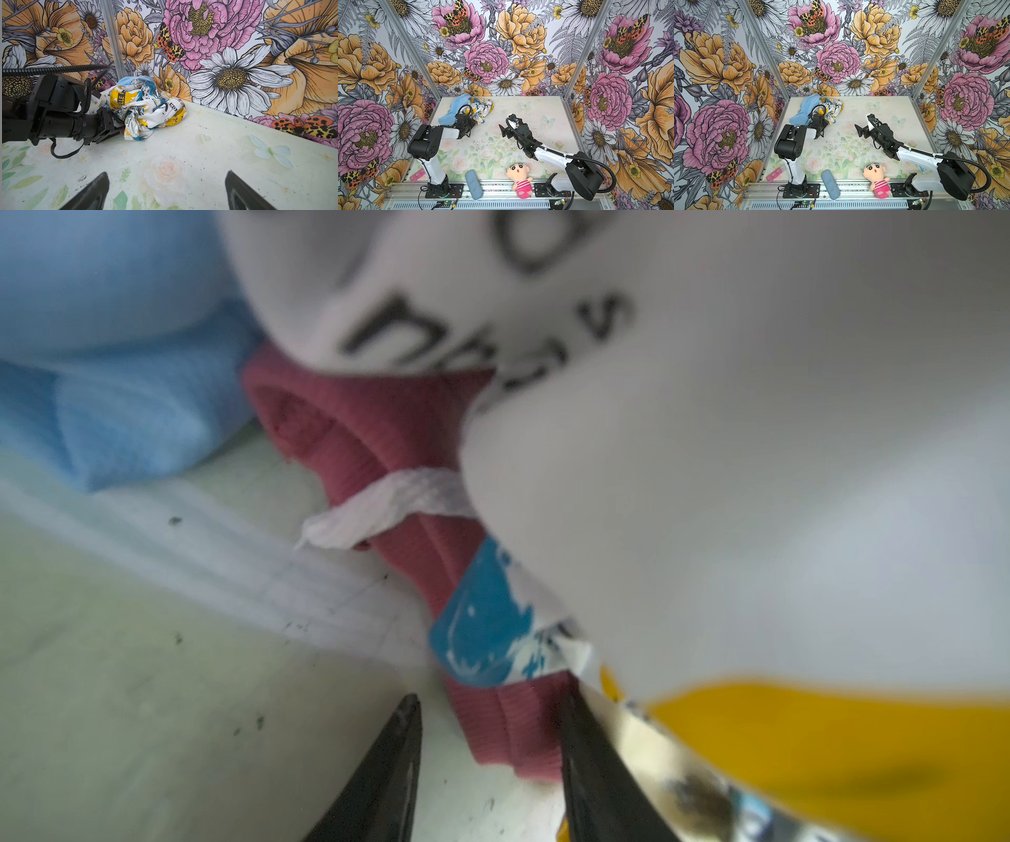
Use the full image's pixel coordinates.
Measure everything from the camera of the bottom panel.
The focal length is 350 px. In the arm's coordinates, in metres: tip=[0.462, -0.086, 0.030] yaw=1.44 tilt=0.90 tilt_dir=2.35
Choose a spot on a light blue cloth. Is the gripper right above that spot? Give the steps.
Light blue cloth: at (110, 373)
Spot straight below the gripper: (491, 720)
Error right in the image ≈ -0.079 m
Error up in the image ≈ 0.061 m
Image right, in the arm's axes = (cos(yaw), sin(yaw)) = (cos(1.44), sin(1.44)) = (0.130, 0.991)
Image up, in the arm's axes = (-sin(yaw), cos(yaw)) = (-0.991, 0.130)
Move = error right × image right + error up × image up = -0.079 × (0.130, 0.991) + 0.061 × (-0.991, 0.130) = (-0.071, -0.070) m
Target = tip + move = (0.462, -0.086) + (-0.071, -0.070) = (0.391, -0.156) m
Distance to move = √((-0.071)² + (-0.070)²) = 0.100 m
Lined up (within 0.02 m)? 0.100 ≥ 0.02, so no
